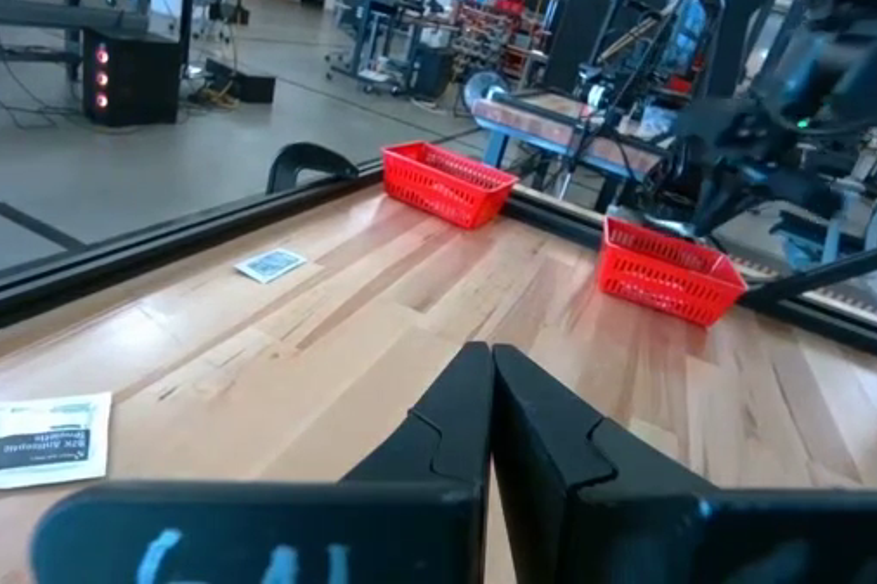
If we moved the dark label instead of the camera, which way sideways would it need to go to be horizontally centred in the photo? -> right
To end up at the red basket at pixel 671,274, does the dark label have to move farther from the camera or closer to it? -> farther
The red basket at pixel 671,274: which way does the dark label have to move to get there, right or left? -> right
In this gripper camera view, is the red basket at pixel 671,274 too wide to fit between fingers that open to 9 cm? -> yes
If the robot picked up the red basket at pixel 671,274 and carried it over to the dark label, would it move up or down in the image? -> down
